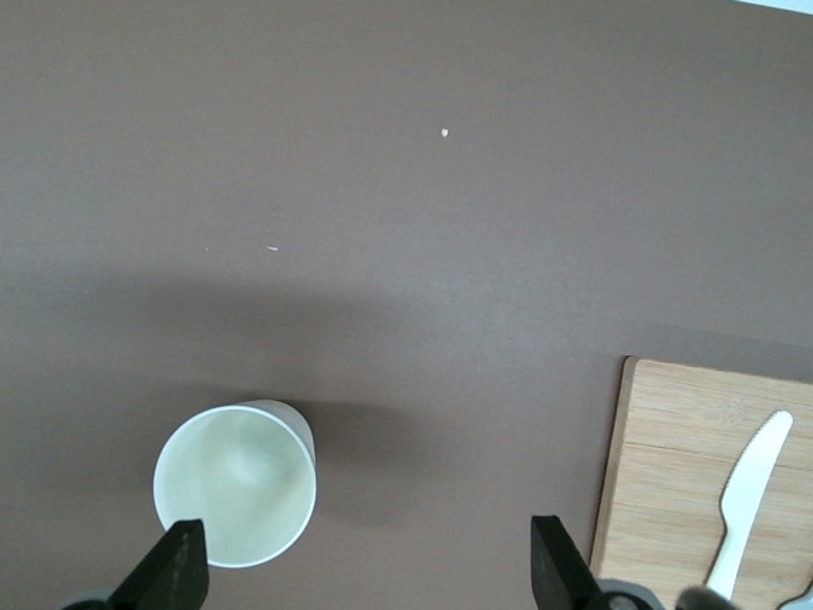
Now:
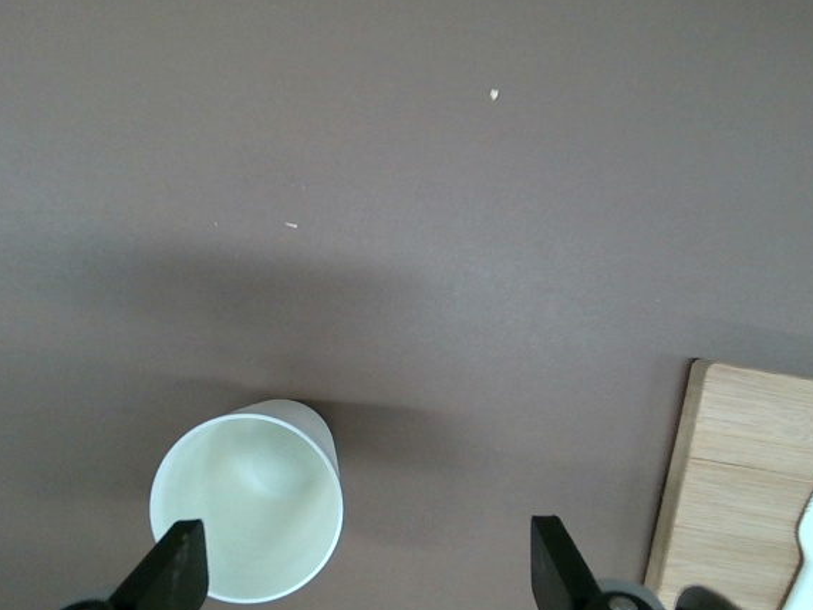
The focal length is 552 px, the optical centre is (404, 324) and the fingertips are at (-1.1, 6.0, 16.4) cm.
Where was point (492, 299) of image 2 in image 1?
[448, 308]
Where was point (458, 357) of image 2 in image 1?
[420, 360]
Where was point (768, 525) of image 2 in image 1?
[694, 500]
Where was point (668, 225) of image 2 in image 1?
[600, 240]
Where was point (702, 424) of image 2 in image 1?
[634, 412]
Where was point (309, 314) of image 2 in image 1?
[289, 326]
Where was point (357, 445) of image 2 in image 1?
[333, 438]
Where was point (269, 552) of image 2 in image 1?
[254, 529]
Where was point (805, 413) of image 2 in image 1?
[722, 400]
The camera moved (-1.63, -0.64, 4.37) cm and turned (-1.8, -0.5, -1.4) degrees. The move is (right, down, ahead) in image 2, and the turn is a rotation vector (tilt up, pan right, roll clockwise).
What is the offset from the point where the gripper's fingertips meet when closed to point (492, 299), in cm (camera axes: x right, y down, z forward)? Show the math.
Same point in image 1: (448, 308)
Lens distortion: small
Corrected for the turn = (448, 308) rotated by (1.8, 0.5, 1.4) degrees = (454, 292)
Parallax in x = 454 − 492 = -38 px
Pixels from centre = 454 − 404 = 50 px
Depth = (focal length × move right − pixels from centre × move ahead) / parallax = (552 × (-1.63) − 50 × 4.37) / (-38) = (-899.76 − 218.5) / (-38) = -1118.26 / (-38) = 29.4 cm
Right of the camera = (x − centre x) × depth / focal length = (492 − 404) × 29.4 / 552 = 4.7 cm
Down from the camera = (y − centre y) × depth / focal length = (299 − 324) × 29.4 / 552 = -1.3 cm
Offset = (right, down, depth) − fingertips = (4.7, -1.3, 29.4) − (-1.1, 6.0, 16.4) = (5.8, -7.3, 13.0) cm
If I closed now, would that point be between the fingertips? no
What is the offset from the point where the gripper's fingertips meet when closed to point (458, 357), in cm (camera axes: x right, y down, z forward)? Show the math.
Same point in image 1: (420, 360)
Lens distortion: small
Corrected for the turn = (420, 360) rotated by (1.8, 0.5, 1.4) degrees = (424, 343)
Parallax in x = 424 − 458 = -34 px
Pixels from centre = 424 − 404 = 20 px
Depth = (focal length × move right − pixels from centre × move ahead) / parallax = (552 × (-1.63) − 20 × 4.37) / (-34) = (-899.76 − 87.4) / (-34) = -987.16 / (-34) = 29.0 cm
Right of the camera = (x − centre x) × depth / focal length = (458 − 404) × 29.0 / 552 = 2.8 cm
Down from the camera = (y − centre y) × depth / focal length = (357 − 324) × 29.0 / 552 = 1.7 cm
Offset = (right, down, depth) − fingertips = (2.8, 1.7, 29.0) − (-1.1, 6.0, 16.4) = (3.9, -4.3, 12.6) cm
If I closed now, would that point be between the fingertips? no
